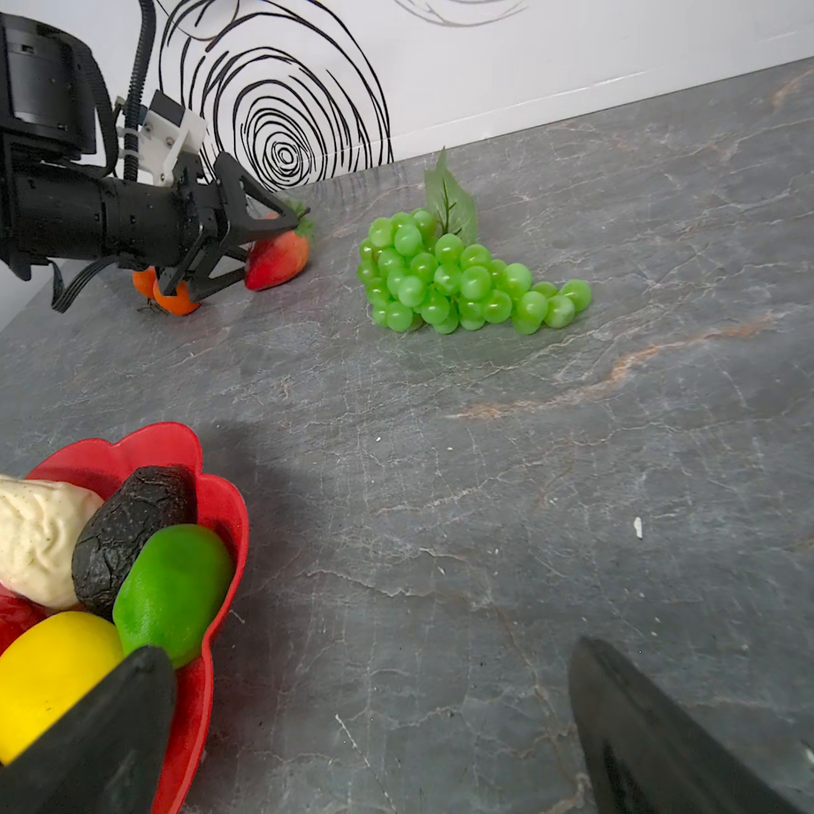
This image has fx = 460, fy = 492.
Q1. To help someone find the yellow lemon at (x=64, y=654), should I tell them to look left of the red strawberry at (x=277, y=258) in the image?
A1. yes

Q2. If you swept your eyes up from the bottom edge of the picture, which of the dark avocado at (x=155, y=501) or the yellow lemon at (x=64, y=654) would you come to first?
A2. the yellow lemon

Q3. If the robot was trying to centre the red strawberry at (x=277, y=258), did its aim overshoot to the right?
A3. yes

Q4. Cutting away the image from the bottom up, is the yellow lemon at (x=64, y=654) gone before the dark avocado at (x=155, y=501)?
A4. yes

